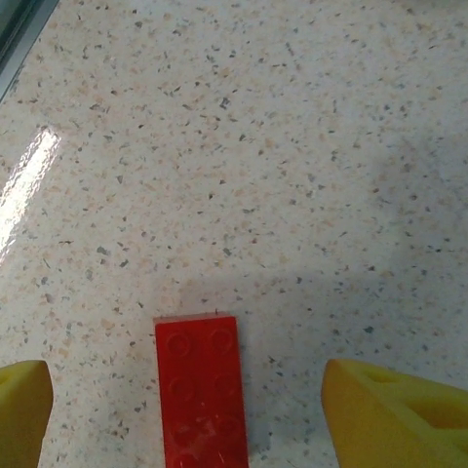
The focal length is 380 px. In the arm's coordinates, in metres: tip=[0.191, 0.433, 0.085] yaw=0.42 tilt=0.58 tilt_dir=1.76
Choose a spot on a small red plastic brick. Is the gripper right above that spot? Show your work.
Small red plastic brick: pixel (204, 429)
Where the gripper would land: (167, 345)
Gap right in the picture: about 0.013 m
Gap up in the picture: about -0.031 m
Picture right, in the arm's axes = (cos(yaw), sin(yaw)) = (cos(0.42), sin(0.42)) = (0.913, 0.408)
Picture up, in the arm's axes = (-sin(yaw), cos(yaw)) = (-0.408, 0.913)
Move = gap right * picture right + gap up * picture up = 0.013 * (0.913, 0.408) + (-0.031) * (-0.408, 0.913) = (0.025, -0.023) m
Goal = tip + move = (0.191, 0.433) + (0.025, -0.023) = (0.216, 0.410) m
Length of the move = sqrt(0.025^2 + (-0.023)^2) = 0.034 m
Lined up (within 0.02 m)? 0.034 >= 0.02, so no
